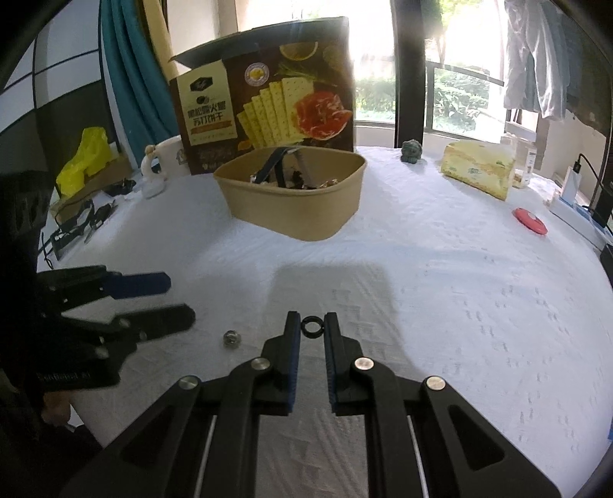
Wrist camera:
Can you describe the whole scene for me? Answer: A black gripper reaches over a white-covered table, with a small dark ring at its tips and a small silvery round object lying nearby. Further back are a tan container holding dark items, a large brown snack box, a yellow and white soft packet and a red oval object. Behind the table are bright windows, a teal curtain and some hanging clothing, and another dark mechanical arm or gripper shows at the left.
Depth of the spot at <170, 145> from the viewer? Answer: 37.8 cm
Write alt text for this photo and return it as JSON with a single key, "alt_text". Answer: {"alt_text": "A black gripper with a small dark ring at its tips above a white table, with a tan container and a large snack box in front of bright windows."}
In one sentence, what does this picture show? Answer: It shows a black two-fingered gripper at work over a white table holding a tan container, a snack box and other household items near a window.
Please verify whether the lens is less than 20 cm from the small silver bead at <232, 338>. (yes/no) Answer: Yes
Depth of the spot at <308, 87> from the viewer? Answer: 28.3 cm
